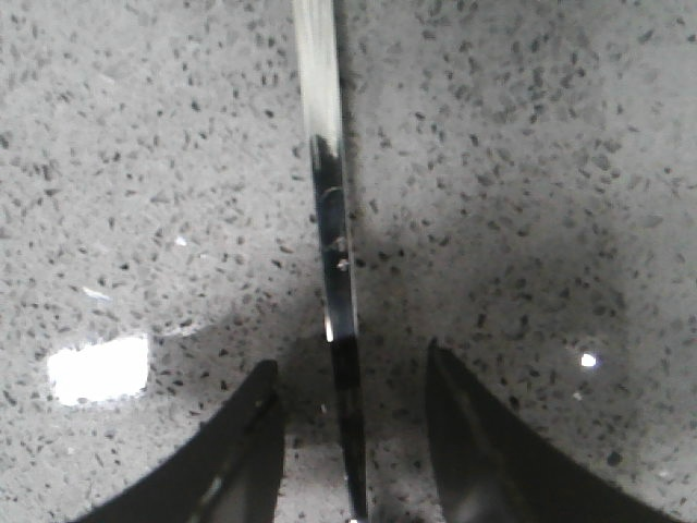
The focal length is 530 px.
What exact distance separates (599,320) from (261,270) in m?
0.08

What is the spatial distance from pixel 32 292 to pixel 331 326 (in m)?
0.07

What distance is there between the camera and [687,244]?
0.398ft

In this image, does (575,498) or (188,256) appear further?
(188,256)

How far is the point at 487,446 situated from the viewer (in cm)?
7.7

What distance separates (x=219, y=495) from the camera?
2.66 inches

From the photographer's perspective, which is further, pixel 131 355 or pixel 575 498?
pixel 131 355

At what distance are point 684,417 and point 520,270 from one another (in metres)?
0.05

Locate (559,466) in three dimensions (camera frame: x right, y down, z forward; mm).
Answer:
(28, 29, 71)

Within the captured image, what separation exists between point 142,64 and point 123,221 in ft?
0.11

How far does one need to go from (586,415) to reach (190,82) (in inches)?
4.64

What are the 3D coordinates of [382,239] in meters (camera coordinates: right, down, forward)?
(0.009, -0.002, 0.122)

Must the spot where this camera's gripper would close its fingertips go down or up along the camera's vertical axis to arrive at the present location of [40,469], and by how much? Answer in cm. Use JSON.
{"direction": "down", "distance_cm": 2.1}

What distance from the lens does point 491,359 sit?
12.5 cm

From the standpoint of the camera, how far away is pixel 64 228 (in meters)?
0.12

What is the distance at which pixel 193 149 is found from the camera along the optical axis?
12.0cm

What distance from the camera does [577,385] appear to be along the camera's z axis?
0.411 ft

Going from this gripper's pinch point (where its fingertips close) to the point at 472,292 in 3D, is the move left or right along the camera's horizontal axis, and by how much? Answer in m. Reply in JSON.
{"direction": "right", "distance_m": 0.026}

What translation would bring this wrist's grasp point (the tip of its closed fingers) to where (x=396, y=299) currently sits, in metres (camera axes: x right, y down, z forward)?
(0.009, -0.020, 0.007)

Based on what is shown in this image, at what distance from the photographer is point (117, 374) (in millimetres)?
126

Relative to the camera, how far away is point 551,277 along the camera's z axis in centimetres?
12.3

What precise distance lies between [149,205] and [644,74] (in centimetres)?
11.3

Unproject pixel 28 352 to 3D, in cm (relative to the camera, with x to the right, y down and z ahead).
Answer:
(-7.4, 2.4, 12.6)

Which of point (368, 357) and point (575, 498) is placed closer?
point (575, 498)

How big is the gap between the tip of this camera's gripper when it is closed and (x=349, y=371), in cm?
0.8
